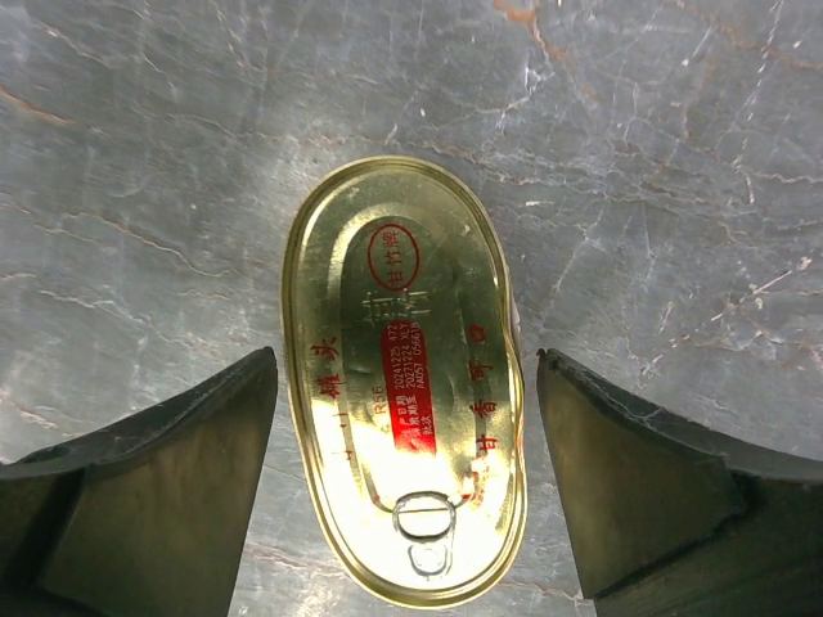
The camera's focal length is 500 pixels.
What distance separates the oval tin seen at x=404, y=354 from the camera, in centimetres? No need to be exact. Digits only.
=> 15
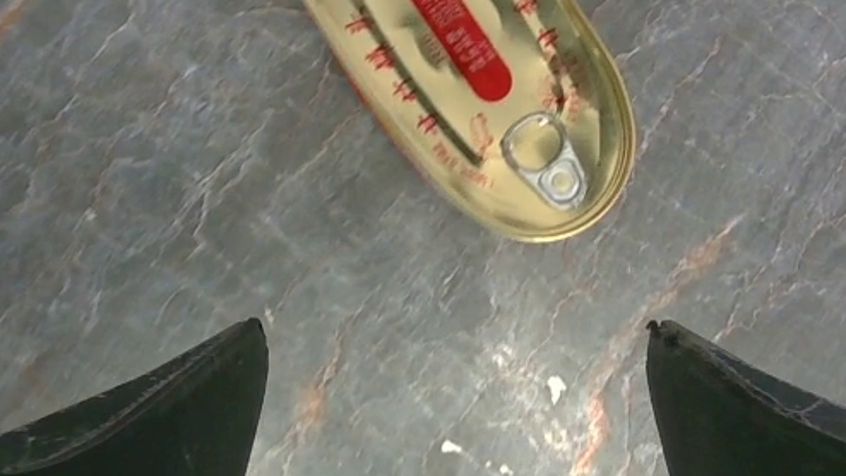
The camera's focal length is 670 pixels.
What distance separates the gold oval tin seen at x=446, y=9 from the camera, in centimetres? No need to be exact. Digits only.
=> 21
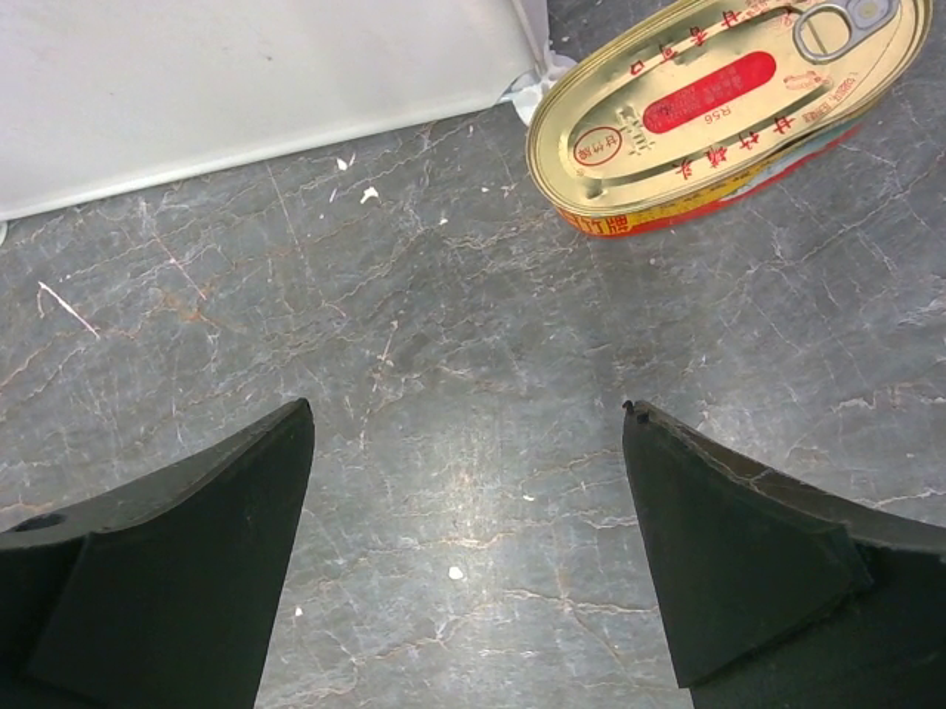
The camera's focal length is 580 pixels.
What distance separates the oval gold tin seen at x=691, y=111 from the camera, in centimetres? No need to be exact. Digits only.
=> 22
